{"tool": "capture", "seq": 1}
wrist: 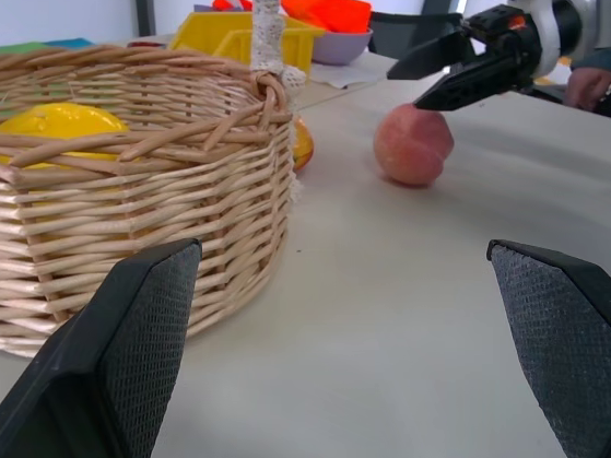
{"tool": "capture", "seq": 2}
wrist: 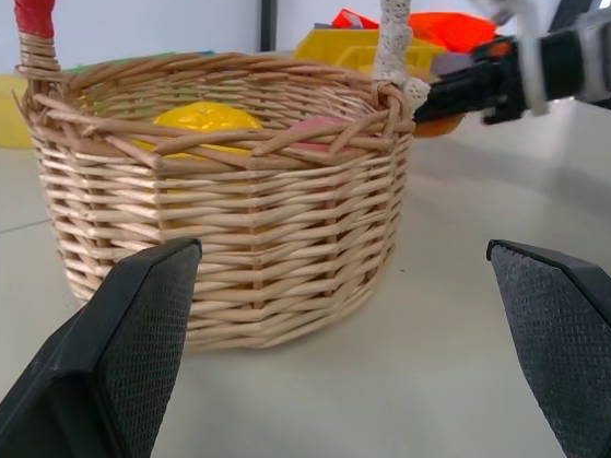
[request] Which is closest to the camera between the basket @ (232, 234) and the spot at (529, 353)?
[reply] The spot at (529, 353).
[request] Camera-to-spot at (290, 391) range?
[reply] Approx. 19cm.
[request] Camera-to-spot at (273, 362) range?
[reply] Approx. 21cm.
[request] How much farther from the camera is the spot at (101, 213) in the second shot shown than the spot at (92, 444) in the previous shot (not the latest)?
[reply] 10cm.
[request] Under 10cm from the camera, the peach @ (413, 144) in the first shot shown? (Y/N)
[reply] N.
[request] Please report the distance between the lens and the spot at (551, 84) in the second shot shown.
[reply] Approx. 29cm.
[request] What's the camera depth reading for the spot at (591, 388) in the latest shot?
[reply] Approx. 7cm.
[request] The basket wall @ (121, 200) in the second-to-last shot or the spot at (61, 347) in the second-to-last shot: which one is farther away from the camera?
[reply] The basket wall @ (121, 200) in the second-to-last shot.
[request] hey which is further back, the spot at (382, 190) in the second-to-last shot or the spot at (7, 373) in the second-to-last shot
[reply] The spot at (382, 190) in the second-to-last shot.
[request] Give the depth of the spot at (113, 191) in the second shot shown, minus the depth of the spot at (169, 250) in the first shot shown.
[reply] 7cm.
